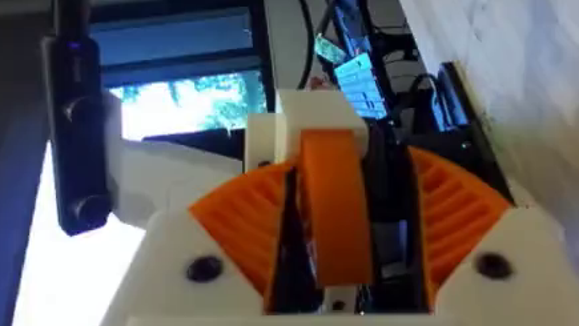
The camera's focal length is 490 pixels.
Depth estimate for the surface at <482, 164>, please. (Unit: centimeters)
39.9 centimeters

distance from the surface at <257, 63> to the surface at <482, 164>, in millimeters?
4394 millimeters

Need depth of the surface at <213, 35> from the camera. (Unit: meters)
4.781 meters

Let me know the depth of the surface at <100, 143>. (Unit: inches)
12.4 inches

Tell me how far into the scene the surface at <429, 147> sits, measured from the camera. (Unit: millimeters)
427 millimeters

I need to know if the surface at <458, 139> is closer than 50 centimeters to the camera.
yes

